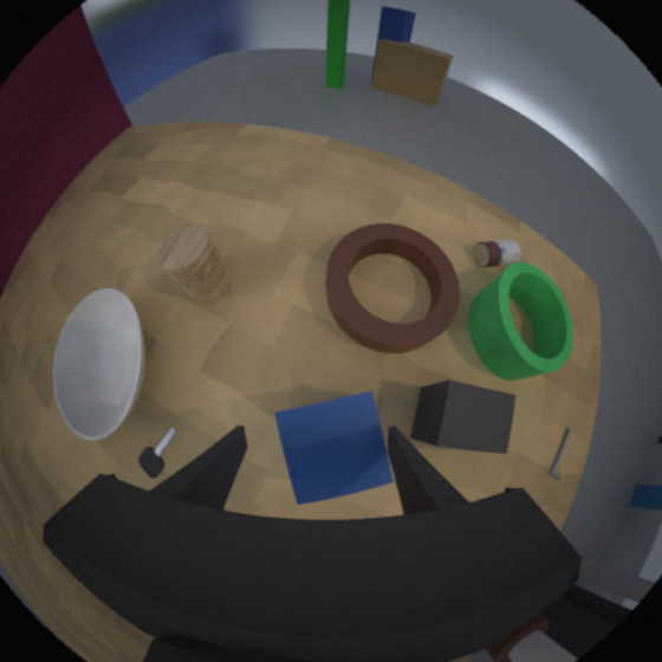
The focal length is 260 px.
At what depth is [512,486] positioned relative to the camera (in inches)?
6.39

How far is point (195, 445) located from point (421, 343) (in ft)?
0.624

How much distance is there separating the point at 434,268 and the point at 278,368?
0.493 ft

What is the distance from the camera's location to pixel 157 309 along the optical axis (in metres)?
0.201

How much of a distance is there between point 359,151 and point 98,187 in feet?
1.462

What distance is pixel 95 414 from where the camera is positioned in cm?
15.5

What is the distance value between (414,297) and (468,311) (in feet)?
0.181

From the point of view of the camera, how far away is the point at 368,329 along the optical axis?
176mm

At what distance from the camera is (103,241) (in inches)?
8.89

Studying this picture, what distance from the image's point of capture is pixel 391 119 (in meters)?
1.416

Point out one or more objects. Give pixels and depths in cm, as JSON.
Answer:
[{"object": "battery", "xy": [497, 253], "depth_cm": 20.3}, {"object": "cube", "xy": [333, 448], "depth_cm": 12.5}, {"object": "block", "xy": [463, 417], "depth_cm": 13.5}, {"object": "hex key", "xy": [558, 455], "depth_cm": 16.5}, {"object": "bowl", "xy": [99, 364], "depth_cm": 17.8}]

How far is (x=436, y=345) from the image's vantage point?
200 millimetres

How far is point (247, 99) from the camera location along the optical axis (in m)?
1.517

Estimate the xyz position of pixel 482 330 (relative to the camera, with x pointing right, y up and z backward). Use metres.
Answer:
(0.124, 0.000, -0.183)

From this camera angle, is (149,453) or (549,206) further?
(549,206)

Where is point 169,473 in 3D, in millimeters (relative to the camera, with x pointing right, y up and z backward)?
(-134, -118, -159)

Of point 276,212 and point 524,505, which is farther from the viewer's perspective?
point 276,212

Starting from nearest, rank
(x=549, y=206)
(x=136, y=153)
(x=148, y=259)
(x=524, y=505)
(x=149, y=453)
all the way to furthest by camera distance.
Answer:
(x=524, y=505)
(x=149, y=453)
(x=148, y=259)
(x=136, y=153)
(x=549, y=206)
